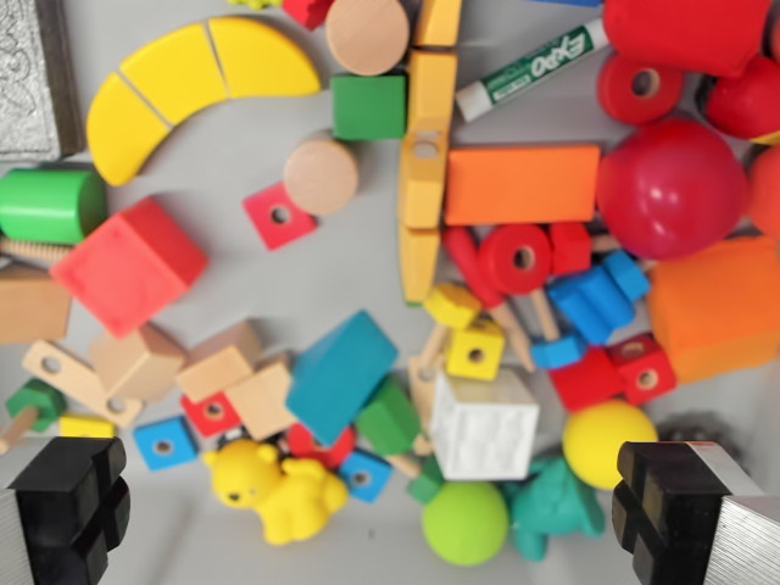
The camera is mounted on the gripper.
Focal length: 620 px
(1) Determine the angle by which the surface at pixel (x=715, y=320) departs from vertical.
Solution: approximately 59 degrees
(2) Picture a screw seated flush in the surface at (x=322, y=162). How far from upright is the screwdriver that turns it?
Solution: approximately 1 degree
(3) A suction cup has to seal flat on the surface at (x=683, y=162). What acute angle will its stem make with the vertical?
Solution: approximately 29 degrees
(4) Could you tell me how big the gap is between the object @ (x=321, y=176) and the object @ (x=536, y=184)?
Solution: approximately 6 centimetres
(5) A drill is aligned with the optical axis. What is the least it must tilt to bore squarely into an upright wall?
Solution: approximately 71 degrees
